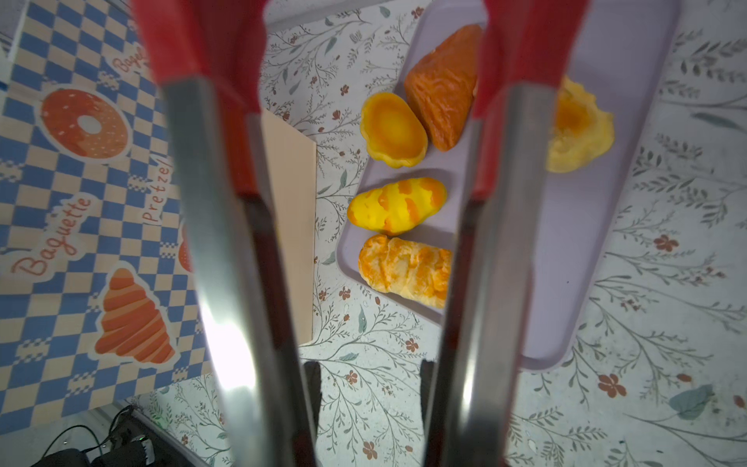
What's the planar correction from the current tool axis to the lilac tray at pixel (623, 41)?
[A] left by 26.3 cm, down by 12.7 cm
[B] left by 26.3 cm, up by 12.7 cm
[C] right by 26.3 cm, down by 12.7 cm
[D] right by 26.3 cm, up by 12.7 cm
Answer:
D
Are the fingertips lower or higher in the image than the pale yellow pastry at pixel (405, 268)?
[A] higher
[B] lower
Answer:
B
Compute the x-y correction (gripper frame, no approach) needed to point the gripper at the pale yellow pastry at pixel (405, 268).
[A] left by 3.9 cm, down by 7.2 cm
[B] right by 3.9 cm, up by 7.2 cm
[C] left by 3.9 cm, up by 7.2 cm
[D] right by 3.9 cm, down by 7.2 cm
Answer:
D
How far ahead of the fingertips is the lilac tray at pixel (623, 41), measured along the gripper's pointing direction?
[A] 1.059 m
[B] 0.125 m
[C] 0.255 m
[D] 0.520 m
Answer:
C
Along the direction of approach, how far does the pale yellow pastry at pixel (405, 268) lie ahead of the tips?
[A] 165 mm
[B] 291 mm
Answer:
A
